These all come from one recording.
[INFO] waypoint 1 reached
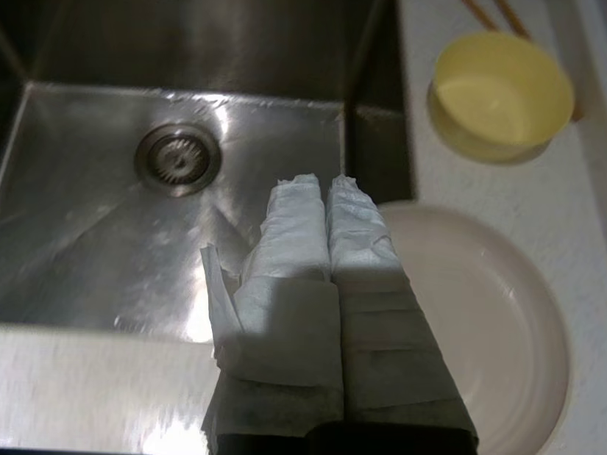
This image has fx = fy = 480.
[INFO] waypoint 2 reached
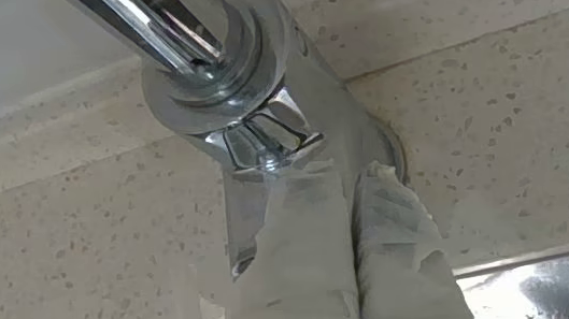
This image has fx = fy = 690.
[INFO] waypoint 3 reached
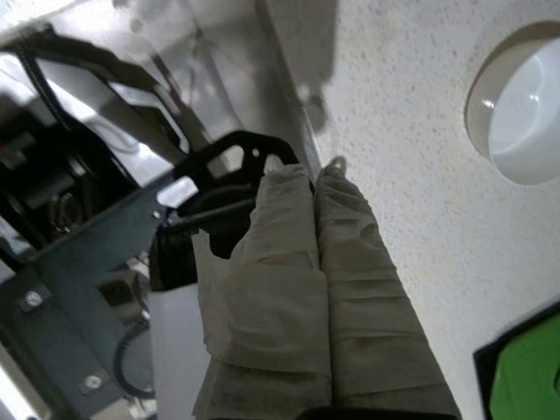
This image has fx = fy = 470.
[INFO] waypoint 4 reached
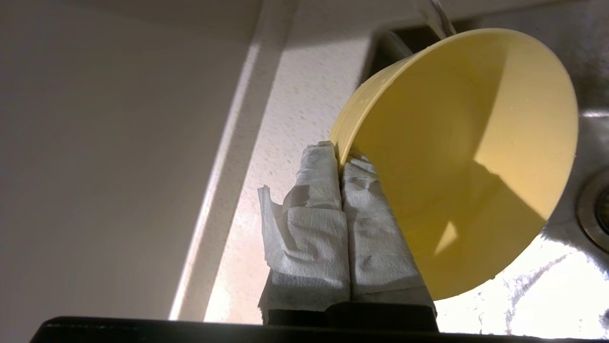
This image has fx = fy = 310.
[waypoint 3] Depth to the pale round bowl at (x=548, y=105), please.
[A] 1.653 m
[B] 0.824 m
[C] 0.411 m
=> [C] 0.411 m
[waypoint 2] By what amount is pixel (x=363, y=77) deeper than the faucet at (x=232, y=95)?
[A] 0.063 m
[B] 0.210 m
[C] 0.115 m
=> [C] 0.115 m
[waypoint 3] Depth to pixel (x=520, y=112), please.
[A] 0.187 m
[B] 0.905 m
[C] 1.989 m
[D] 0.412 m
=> [D] 0.412 m
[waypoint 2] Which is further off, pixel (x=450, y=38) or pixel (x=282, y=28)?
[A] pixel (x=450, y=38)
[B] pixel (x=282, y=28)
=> [A] pixel (x=450, y=38)
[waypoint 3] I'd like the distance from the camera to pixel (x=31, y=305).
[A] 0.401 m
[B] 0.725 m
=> [A] 0.401 m
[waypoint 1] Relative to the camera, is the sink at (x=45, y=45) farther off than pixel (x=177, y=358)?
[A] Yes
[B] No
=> [A] Yes
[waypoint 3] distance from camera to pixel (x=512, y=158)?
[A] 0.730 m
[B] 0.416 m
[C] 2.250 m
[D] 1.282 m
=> [B] 0.416 m
